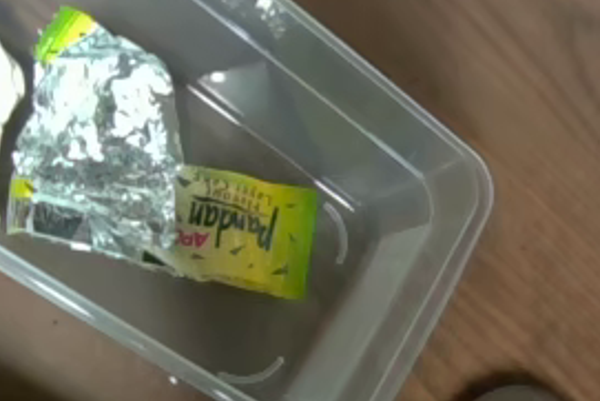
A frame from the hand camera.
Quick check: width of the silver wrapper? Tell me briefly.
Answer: The physical width of the silver wrapper comes out to 6.2 cm.
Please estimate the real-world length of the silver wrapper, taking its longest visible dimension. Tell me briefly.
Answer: The longest visible dimension of the silver wrapper is 8.8 cm.
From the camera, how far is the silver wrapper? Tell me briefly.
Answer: The silver wrapper sits 29.0 cm from the camera.
